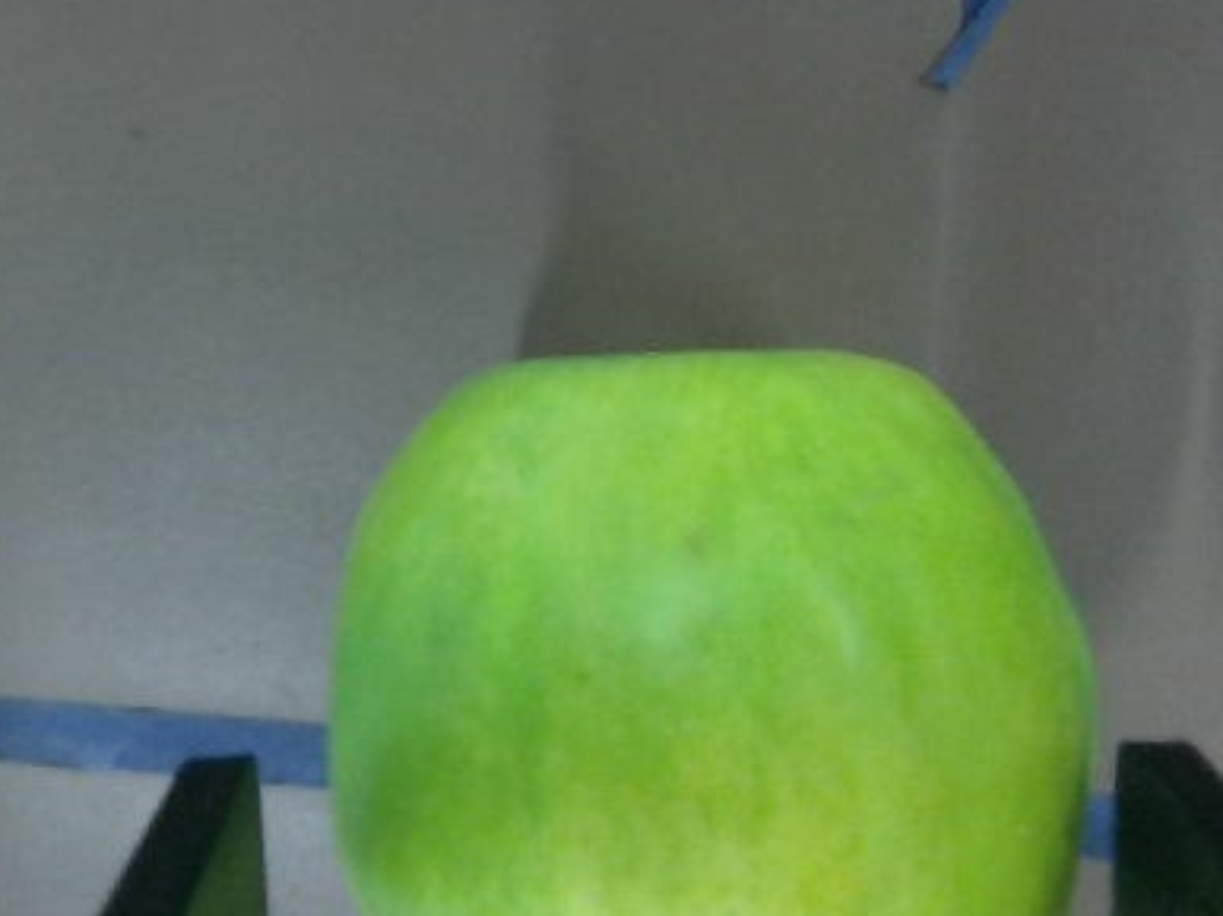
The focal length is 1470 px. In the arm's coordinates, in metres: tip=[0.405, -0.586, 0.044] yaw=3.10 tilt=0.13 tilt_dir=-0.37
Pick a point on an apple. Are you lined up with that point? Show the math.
Apple: at (714, 686)
Going straight down, the gripper lands at: (678, 787)
Offset right in the picture ≈ 0.004 m
Offset up in the picture ≈ 0.020 m
Picture right, in the arm's axes = (cos(yaw), sin(yaw)) = (cos(3.10), sin(3.10)) = (-0.999, 0.042)
Picture up, in the arm's axes = (-sin(yaw), cos(yaw)) = (-0.042, -0.999)
Move = offset right × picture right + offset up × picture up = 0.004 × (-0.999, 0.042) + 0.020 × (-0.042, -0.999) = (-0.005, -0.020) m
Target = tip + move = (0.405, -0.586) + (-0.005, -0.020) = (0.400, -0.606) m
Length of the move = √((-0.005)² + (-0.020)²) = 0.021 m
Lined up (within 0.02 m)? 0.021 ≥ 0.02, so no
